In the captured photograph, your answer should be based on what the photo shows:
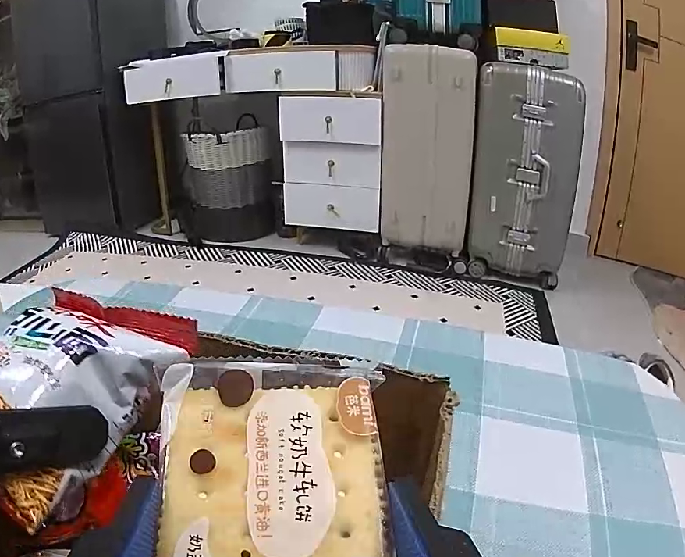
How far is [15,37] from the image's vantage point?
5.126 ft

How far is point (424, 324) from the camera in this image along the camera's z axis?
1.395 ft

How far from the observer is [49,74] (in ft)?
5.332

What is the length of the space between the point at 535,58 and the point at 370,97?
0.577m

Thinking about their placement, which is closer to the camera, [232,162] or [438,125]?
[438,125]

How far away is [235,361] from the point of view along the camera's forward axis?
13.2cm

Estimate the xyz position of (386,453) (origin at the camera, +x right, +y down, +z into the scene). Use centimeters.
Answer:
(2.0, 7.2, 19.2)

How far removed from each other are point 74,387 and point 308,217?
1.600 meters

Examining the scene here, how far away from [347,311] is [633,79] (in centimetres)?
187.7

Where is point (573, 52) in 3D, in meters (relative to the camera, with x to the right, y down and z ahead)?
(0.944, -0.941, 1.621)

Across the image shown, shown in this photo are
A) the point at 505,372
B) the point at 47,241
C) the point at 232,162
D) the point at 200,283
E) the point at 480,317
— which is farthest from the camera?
the point at 47,241

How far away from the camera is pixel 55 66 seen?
160.4 cm

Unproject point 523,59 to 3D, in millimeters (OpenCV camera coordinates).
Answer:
(609, -739, 1392)

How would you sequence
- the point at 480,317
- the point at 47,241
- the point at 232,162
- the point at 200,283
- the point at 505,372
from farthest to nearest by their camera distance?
the point at 47,241 → the point at 232,162 → the point at 200,283 → the point at 480,317 → the point at 505,372

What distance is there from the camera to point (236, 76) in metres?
1.527

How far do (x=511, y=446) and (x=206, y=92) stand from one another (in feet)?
5.173

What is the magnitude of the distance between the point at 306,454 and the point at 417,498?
0.029 meters

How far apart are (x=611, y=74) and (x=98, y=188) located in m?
2.162

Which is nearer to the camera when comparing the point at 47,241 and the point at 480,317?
the point at 480,317

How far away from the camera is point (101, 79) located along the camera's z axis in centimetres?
160.7

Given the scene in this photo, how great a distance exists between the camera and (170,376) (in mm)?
127

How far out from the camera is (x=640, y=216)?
5.886ft

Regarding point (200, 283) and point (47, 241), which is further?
point (47, 241)
